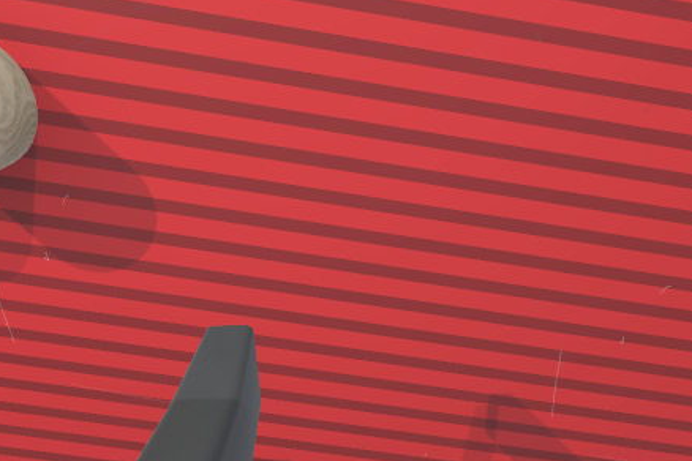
Q: Work out how far the surface at x=470, y=152 is from the camera's viewpoint.
(a) 0.212 metres
(b) 0.114 metres
A: a
Q: Give me the in-plane correction for aiming the gripper at the surface at x=136, y=24.
(a) left 0.096 metres / up 0.060 metres
(b) right 0.096 metres / up 0.060 metres
(c) right 0.096 metres / down 0.060 metres
(d) left 0.096 metres / down 0.060 metres
A: a
Q: Project the fingertip-to-surface at x=136, y=24 vector onto the approach axis: how long is it?
(a) 0.112 metres
(b) 0.167 metres
A: a
